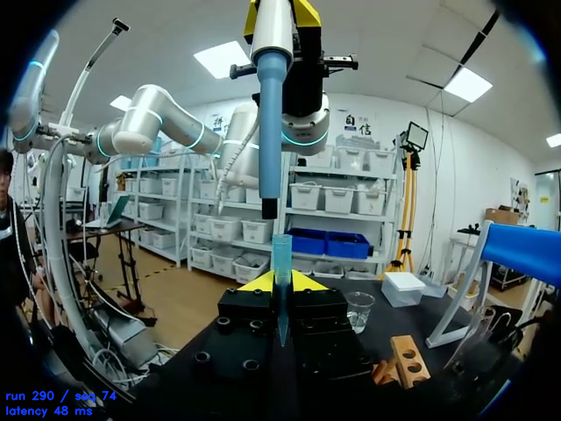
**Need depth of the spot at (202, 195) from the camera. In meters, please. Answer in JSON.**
{"value_m": 2.15}

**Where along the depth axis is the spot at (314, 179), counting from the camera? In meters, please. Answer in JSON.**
{"value_m": 2.18}

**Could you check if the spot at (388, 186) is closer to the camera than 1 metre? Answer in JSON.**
{"value": false}

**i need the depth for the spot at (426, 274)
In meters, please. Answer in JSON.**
{"value_m": 1.85}

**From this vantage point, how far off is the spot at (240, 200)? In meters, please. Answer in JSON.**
{"value_m": 2.05}

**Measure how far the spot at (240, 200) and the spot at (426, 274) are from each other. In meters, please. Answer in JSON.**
{"value_m": 2.65}

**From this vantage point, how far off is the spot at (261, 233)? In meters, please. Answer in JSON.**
{"value_m": 1.92}

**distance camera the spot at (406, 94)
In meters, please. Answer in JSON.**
{"value_m": 1.78}

